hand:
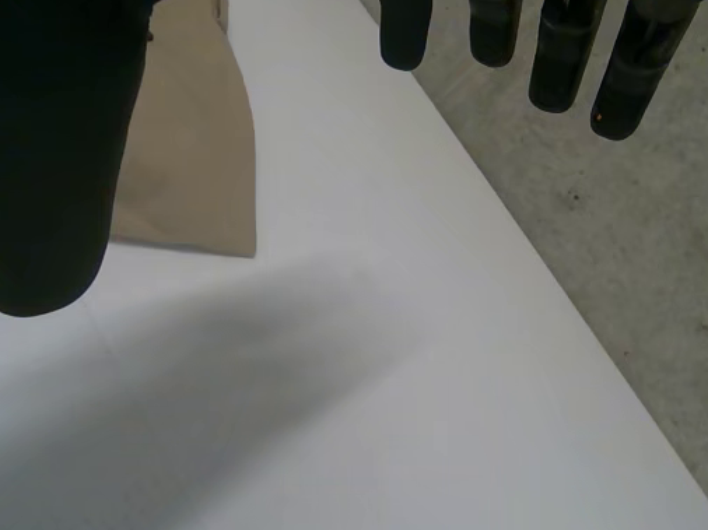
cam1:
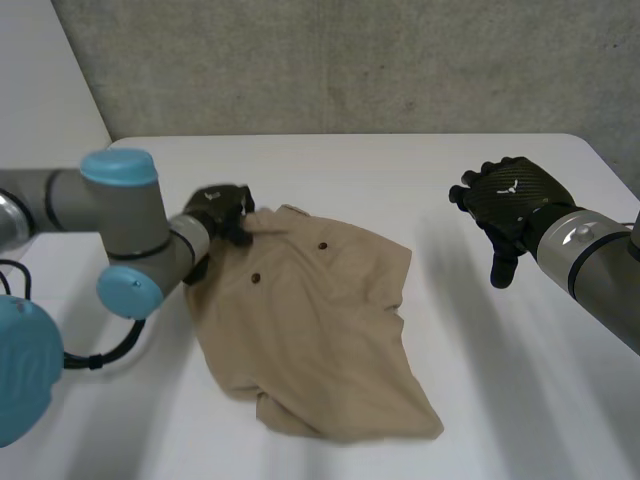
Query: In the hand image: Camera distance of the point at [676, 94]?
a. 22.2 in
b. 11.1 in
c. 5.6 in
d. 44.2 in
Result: a
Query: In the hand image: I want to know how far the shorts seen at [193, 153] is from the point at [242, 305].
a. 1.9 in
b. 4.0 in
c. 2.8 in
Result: b
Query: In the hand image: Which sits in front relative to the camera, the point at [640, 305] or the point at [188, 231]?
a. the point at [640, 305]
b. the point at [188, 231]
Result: b
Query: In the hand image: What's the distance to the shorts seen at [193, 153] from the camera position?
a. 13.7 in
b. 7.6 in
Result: a
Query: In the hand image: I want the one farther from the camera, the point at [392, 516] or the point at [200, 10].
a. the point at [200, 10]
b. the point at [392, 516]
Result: a
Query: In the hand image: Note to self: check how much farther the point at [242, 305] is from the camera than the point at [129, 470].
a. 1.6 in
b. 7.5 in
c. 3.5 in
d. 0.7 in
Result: c
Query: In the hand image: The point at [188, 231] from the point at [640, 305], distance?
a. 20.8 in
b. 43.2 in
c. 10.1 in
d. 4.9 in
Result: a
